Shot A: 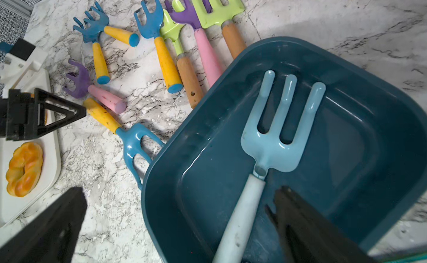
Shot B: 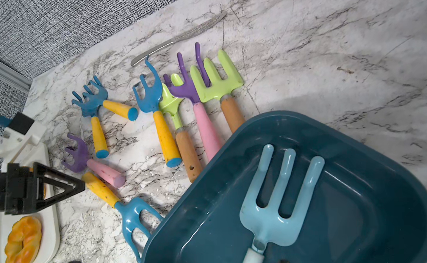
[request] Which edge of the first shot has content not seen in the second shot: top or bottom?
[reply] Bottom.
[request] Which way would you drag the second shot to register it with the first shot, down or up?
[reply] Up.
